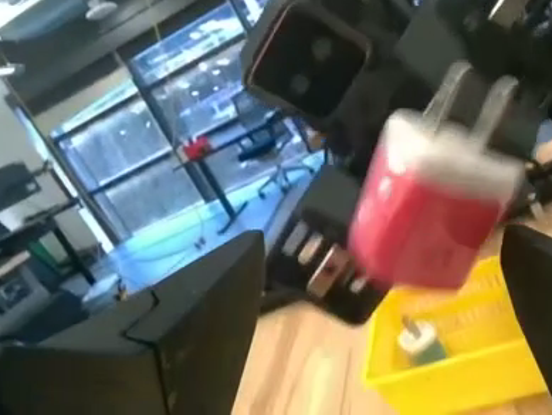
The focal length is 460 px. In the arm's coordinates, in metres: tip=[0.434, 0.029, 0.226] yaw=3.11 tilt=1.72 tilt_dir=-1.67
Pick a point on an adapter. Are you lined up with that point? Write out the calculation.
Adapter: pixel (436, 209)
Where the gripper would land if it went straight down: (388, 244)
Offset right in the image ≈ 0.013 m
Offset up in the image ≈ -0.009 m (measured parallel to the ground, though from here the point appears above the landing spot)
Image right, in the arm's axes = (cos(yaw), sin(yaw)) = (cos(3.11), sin(3.11)) = (-1.000, 0.032)
Image up, in the arm's axes = (-sin(yaw), cos(yaw)) = (-0.032, -1.000)
Move = offset right · image right + offset up · image up = 0.013 · (-1.000, 0.032) + (-0.009) · (-0.032, -1.000) = (-0.013, 0.009) m
Target = tip + move = (0.434, 0.029) + (-0.013, 0.009) = (0.421, 0.038) m
Distance to move = √((-0.013)² + 0.009²) = 0.016 m
Lined up (within 0.02 m)? 0.016 < 0.02, so yes
